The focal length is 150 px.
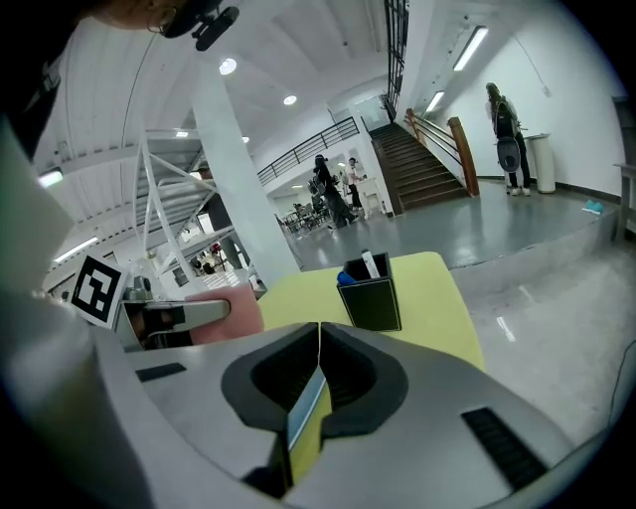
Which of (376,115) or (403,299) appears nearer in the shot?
(403,299)

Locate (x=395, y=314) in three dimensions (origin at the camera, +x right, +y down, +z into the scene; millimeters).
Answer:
(122, 109, 219)

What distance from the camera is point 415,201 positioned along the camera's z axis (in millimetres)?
2259

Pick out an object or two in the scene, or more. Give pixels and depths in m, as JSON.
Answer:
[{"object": "pen holder", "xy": [372, 291], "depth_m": 0.216}, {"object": "cloth", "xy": [244, 312], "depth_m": 0.188}]

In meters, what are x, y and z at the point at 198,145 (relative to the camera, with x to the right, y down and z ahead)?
(-1.116, -0.940, 0.984)

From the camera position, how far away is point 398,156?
3.144 metres

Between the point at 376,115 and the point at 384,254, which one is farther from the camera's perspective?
the point at 376,115

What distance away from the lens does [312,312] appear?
0.376m

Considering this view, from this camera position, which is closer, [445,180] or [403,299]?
[403,299]

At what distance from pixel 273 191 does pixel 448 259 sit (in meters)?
5.982

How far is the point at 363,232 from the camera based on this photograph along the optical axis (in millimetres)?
2336

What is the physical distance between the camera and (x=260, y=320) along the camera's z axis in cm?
19.3

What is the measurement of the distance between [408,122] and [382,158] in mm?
2905

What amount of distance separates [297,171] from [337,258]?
476.1 cm

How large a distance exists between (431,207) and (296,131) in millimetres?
5620

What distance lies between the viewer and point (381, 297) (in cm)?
21.5

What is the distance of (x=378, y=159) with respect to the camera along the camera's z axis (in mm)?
2090

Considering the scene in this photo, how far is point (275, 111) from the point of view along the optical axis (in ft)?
14.795
